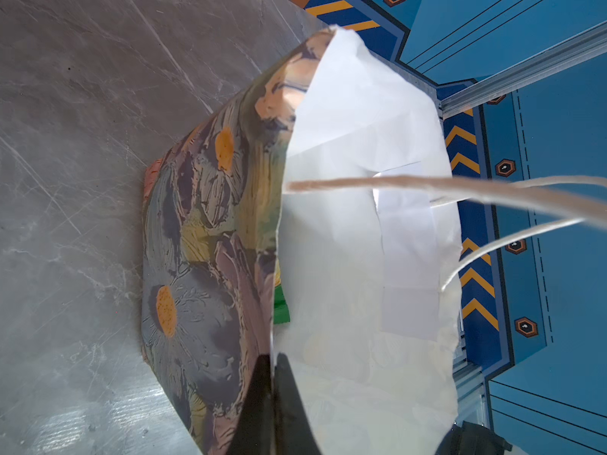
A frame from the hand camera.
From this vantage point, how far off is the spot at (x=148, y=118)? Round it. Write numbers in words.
thirty centimetres
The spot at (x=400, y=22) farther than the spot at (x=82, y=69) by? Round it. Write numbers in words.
twenty-nine centimetres
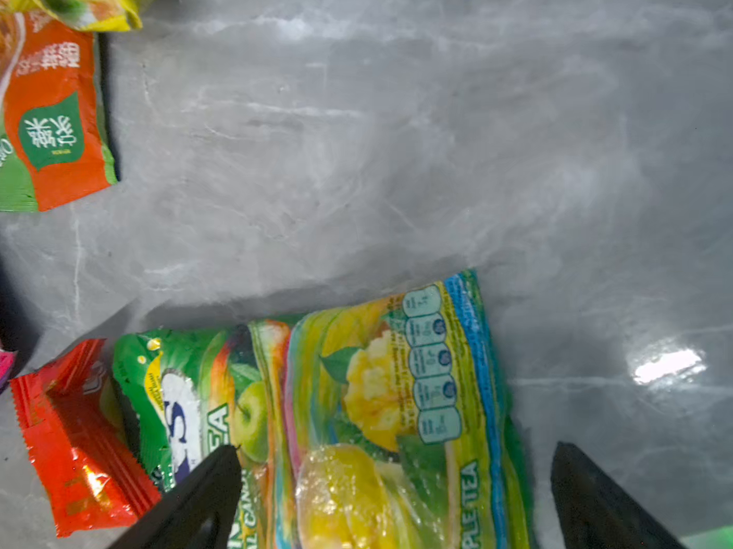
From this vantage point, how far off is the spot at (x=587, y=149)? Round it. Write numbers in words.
ten centimetres
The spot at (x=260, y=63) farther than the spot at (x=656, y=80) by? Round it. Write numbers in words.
five centimetres
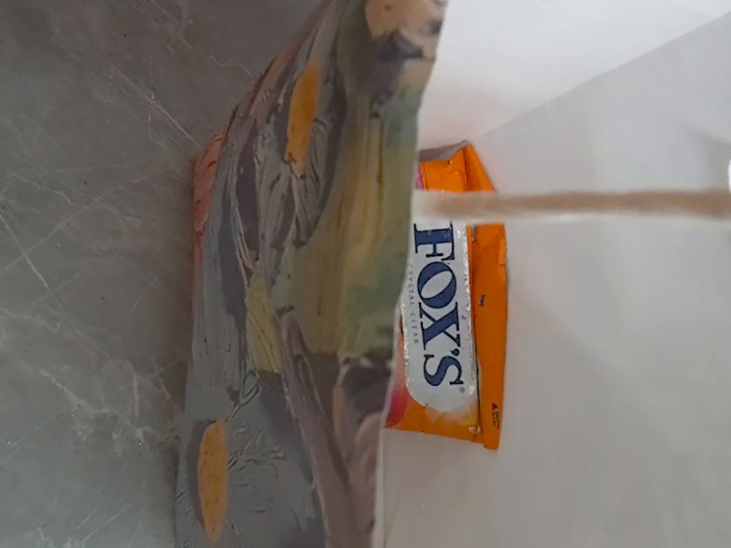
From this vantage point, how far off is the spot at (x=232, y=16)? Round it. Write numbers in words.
thirty-six centimetres
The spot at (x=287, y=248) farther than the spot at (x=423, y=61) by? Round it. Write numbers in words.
three centimetres
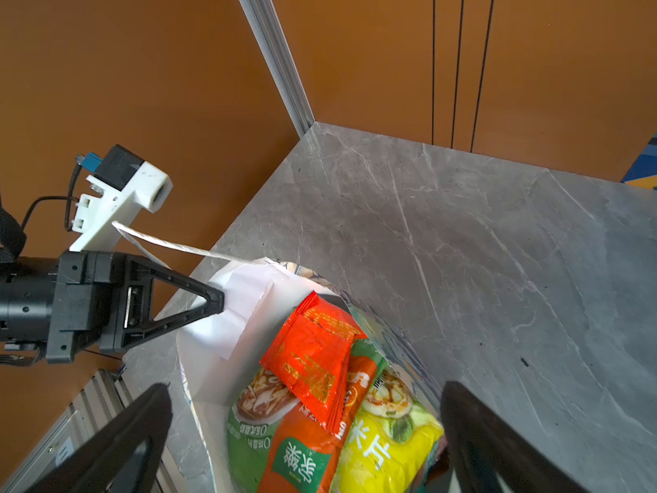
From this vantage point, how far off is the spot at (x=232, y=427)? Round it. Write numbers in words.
twenty-five centimetres
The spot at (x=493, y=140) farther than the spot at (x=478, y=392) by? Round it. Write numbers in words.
fourteen centimetres
